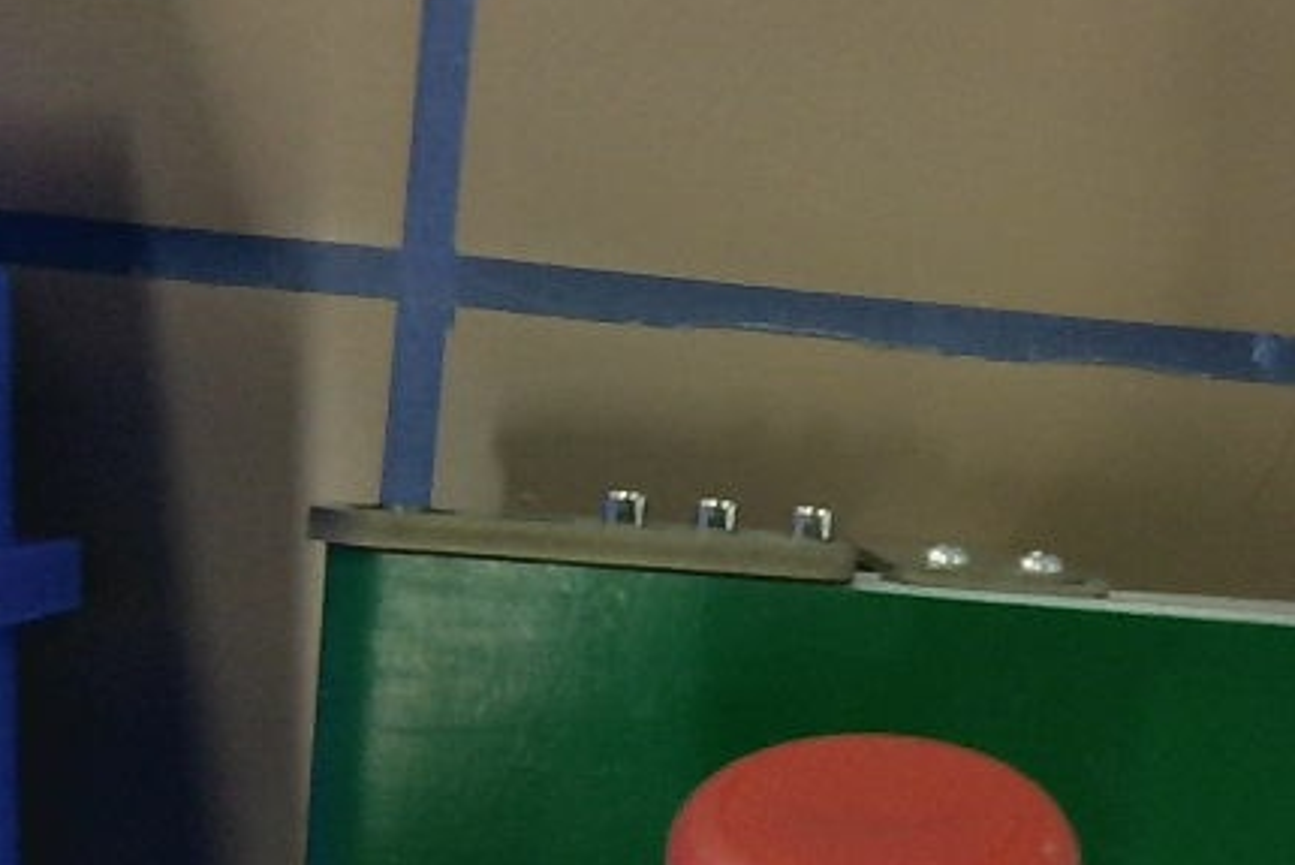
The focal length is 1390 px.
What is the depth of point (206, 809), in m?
0.268
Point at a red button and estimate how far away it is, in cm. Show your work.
Position in the image: (871, 863)
Endpoints: (667, 863), (1076, 863)
Size in the image = 1076 - 667 = 409 px
Real size: about 4.3 cm
Depth = focal length * real size / size in the image = 1390 * 4.3 / 409 = 14.6 cm
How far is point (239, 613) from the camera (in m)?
0.266
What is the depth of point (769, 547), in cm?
19.9
